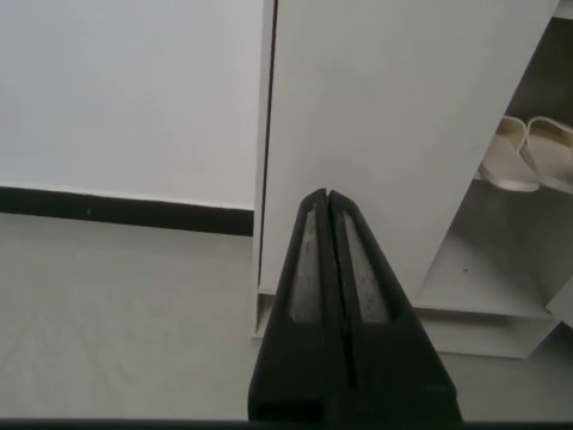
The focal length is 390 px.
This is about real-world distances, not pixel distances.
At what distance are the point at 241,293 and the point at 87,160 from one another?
0.374m

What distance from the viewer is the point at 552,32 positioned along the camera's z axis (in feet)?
1.822

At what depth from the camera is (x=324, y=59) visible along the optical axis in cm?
34.1

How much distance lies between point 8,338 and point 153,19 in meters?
0.536

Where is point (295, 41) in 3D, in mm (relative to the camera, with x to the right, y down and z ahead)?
(8, -146, 332)

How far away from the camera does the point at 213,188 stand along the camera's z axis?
75.5cm

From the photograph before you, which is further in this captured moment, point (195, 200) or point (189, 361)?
point (195, 200)

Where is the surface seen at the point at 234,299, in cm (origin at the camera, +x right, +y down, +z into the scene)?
(-9.2, 14.9, 70.2)

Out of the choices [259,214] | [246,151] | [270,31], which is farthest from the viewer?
[246,151]

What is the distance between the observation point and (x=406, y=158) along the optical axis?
1.329ft

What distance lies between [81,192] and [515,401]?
0.854 meters

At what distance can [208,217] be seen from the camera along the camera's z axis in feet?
2.585

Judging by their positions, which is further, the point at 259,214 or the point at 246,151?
the point at 246,151

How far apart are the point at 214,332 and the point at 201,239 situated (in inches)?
8.19

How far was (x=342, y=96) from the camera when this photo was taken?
0.362m

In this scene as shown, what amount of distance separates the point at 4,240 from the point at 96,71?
394 mm

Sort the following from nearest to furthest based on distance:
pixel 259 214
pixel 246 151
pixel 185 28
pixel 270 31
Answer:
pixel 270 31 < pixel 259 214 < pixel 185 28 < pixel 246 151

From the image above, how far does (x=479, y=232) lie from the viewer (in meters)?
0.696

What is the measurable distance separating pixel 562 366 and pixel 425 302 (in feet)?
1.041

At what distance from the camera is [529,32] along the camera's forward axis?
1.069ft

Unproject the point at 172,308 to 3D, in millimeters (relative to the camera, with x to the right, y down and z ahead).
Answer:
(-195, 161, 679)

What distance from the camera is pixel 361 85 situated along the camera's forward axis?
0.356 m
